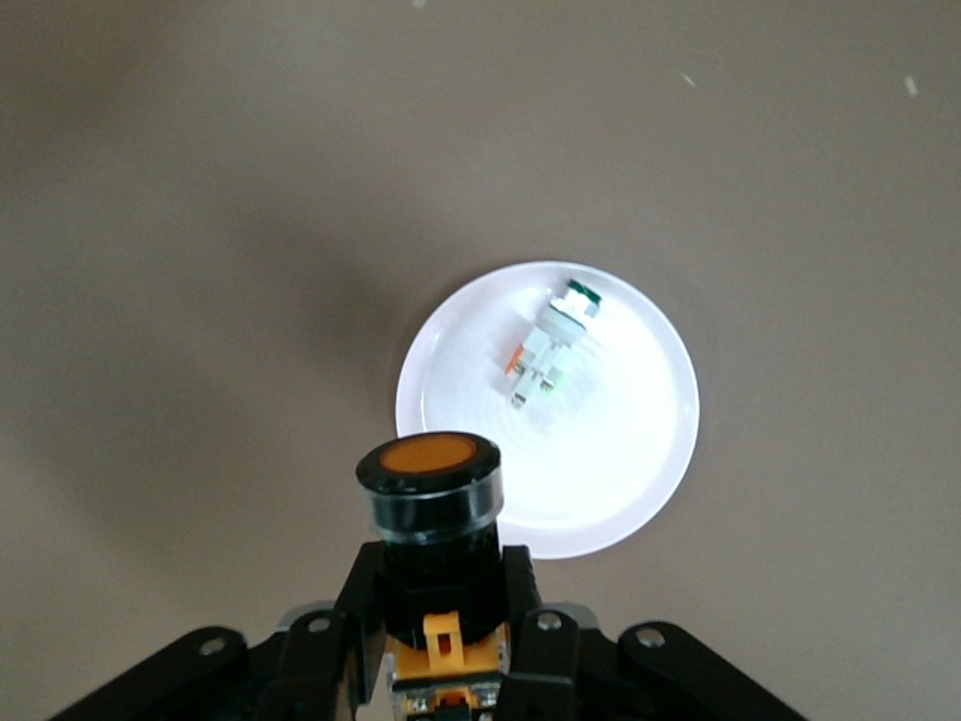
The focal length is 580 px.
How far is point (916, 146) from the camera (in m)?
0.340
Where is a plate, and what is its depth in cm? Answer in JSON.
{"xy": [595, 451], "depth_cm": 37.0}
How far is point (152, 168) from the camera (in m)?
0.359
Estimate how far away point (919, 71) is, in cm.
33.4
